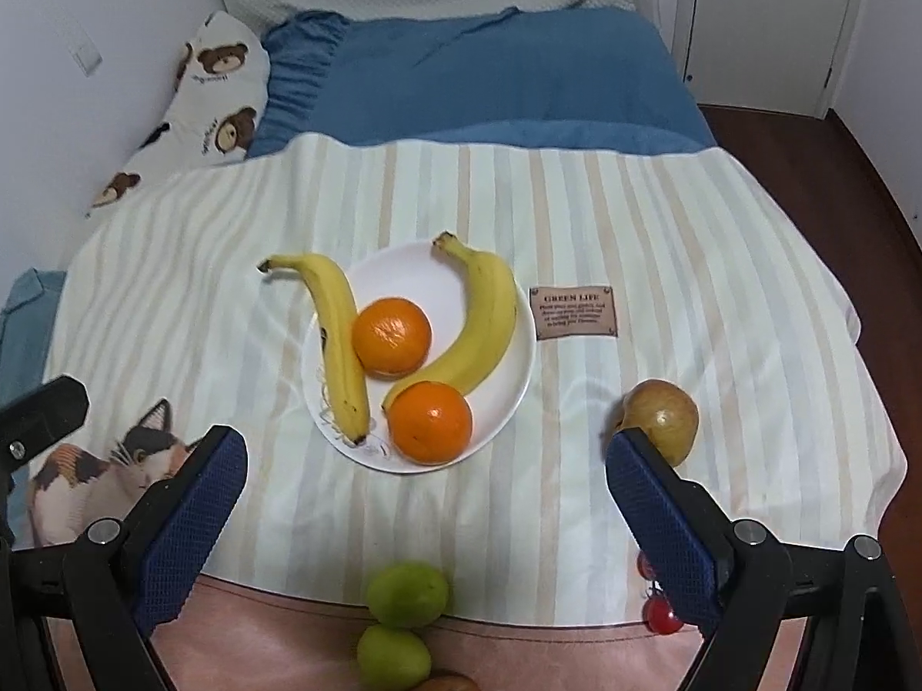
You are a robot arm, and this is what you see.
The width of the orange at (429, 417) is 6 cm.
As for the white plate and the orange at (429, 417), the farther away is the white plate.
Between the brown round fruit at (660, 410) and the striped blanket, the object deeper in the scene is the striped blanket.
